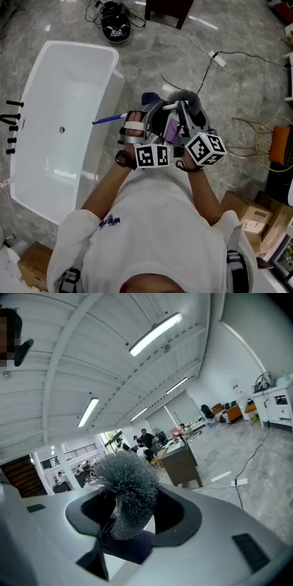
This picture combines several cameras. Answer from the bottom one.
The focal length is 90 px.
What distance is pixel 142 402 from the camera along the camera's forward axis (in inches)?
151.59

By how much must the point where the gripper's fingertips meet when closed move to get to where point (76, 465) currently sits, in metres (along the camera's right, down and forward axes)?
(-3.006, 1.104, 2.857)

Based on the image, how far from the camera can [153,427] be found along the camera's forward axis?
4.18m

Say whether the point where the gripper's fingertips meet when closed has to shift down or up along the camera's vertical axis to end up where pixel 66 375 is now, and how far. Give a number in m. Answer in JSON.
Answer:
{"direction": "up", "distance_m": 1.375}

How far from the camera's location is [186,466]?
1.42 m

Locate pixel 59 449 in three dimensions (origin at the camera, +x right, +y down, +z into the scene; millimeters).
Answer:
(-3282, 384, 2305)

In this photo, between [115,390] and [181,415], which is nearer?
[115,390]

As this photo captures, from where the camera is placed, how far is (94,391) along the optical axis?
6.309 ft

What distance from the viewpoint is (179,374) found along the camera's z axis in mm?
2974

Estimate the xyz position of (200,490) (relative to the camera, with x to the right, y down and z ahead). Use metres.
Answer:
(0.948, 0.851, 1.266)

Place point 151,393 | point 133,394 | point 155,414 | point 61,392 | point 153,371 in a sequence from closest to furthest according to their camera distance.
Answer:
point 61,392, point 153,371, point 133,394, point 151,393, point 155,414

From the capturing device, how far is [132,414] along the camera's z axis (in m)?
4.07

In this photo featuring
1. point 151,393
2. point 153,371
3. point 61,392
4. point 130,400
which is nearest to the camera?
point 61,392

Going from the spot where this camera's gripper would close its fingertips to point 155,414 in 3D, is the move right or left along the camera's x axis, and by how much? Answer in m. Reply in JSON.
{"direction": "right", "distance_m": 0.433}

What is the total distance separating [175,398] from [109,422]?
332.3cm

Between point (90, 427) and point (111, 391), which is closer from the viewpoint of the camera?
point (111, 391)

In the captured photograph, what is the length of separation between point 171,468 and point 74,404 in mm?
2866

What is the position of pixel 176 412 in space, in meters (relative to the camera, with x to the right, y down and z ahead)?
(1.417, -1.233, 3.923)

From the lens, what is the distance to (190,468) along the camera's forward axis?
1.40m

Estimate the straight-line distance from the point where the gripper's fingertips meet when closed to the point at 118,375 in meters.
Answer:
2.58

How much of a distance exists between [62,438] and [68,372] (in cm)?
263.1

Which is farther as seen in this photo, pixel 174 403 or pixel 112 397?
pixel 174 403

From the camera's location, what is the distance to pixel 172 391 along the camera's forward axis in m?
3.75

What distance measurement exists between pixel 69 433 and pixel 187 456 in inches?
156.92

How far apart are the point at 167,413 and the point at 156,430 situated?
0.93m

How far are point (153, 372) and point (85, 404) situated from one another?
230.0 cm

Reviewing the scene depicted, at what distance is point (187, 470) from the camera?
142.5 cm
